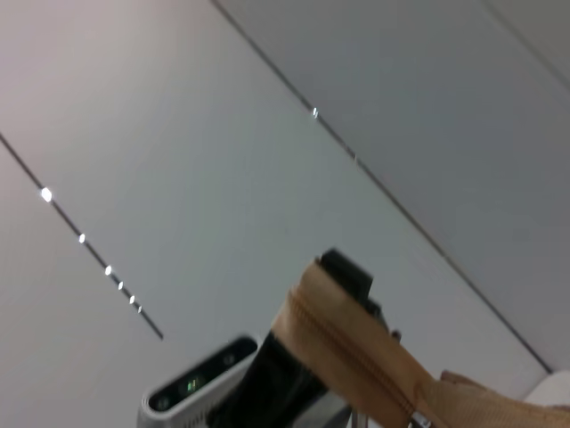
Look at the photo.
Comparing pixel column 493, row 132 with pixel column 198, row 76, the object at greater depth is pixel column 198, row 76.
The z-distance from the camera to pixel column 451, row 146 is 0.727 m.
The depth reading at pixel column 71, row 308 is 0.799 m.
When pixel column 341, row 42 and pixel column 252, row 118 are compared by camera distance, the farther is pixel column 252, row 118.
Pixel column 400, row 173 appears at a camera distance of 0.857 m.
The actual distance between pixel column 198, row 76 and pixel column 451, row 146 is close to 0.456 m.
